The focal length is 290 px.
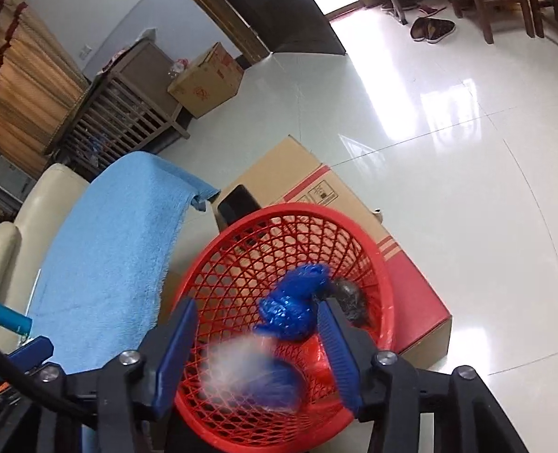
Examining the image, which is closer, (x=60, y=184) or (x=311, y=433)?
(x=311, y=433)

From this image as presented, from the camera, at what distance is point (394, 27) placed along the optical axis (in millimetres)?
1368

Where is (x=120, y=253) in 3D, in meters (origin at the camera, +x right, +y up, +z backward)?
(-0.222, -0.038, -0.354)

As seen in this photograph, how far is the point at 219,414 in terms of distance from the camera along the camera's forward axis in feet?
0.704

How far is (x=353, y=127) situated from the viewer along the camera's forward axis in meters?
1.140

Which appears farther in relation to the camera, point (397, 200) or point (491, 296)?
point (397, 200)

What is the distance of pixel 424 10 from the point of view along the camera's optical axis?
127.4cm

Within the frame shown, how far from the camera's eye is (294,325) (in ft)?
1.003

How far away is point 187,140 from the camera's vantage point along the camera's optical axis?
2.092m

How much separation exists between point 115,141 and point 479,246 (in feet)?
8.569

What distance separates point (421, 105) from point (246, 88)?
1434mm

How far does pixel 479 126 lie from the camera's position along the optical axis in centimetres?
77.8

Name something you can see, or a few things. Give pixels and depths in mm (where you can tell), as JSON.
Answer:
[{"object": "red bag", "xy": [312, 352]}, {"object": "blurred box", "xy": [255, 374]}, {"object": "blue bag", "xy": [293, 304], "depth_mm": 312}, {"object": "red mesh basket", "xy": [249, 262]}, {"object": "cardboard box", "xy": [295, 175], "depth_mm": 509}, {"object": "black bag", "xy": [347, 301]}]

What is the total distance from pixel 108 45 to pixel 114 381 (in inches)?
117.76

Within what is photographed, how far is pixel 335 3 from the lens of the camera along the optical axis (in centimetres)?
189.2

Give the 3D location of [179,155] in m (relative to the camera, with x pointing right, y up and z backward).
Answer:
(-0.739, 0.537, -2.009)

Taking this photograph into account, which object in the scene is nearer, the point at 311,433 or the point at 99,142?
the point at 311,433

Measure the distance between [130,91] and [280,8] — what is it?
48.41 inches
